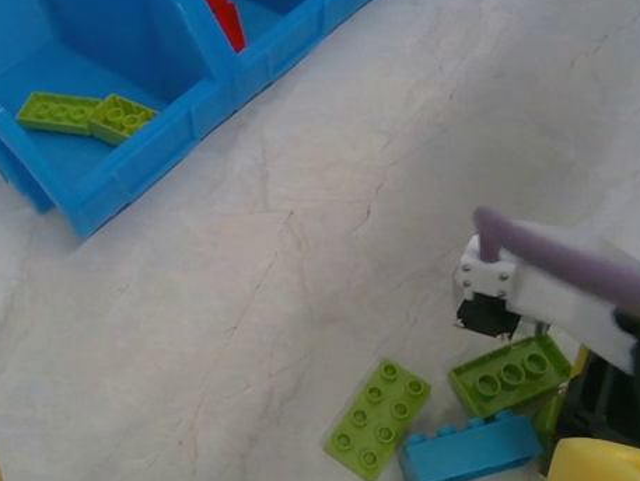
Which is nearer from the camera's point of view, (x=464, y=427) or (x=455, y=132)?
(x=464, y=427)

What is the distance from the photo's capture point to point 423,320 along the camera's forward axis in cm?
34.6

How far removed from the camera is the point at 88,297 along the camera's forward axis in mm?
348

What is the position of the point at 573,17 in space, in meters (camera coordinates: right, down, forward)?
(0.228, -0.201, 0.525)

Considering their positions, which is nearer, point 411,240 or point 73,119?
point 411,240

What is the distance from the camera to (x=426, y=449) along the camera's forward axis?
0.887 ft

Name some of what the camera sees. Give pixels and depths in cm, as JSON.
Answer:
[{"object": "blue lego", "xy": [471, 452], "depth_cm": 27.0}]

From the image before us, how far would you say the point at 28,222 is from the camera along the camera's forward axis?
1.255 feet

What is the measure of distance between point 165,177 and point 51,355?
154mm

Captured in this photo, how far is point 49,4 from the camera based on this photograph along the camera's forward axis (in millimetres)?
462

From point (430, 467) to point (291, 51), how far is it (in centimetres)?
32.5

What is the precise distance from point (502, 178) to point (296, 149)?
153 mm

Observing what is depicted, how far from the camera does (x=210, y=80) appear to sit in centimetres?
38.5

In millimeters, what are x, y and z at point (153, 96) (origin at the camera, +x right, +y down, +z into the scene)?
(-139, -120, 451)

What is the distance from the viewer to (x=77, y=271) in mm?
360

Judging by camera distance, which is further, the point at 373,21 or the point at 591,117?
the point at 373,21

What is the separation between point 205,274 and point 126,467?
12.9cm

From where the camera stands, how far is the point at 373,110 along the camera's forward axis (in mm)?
452
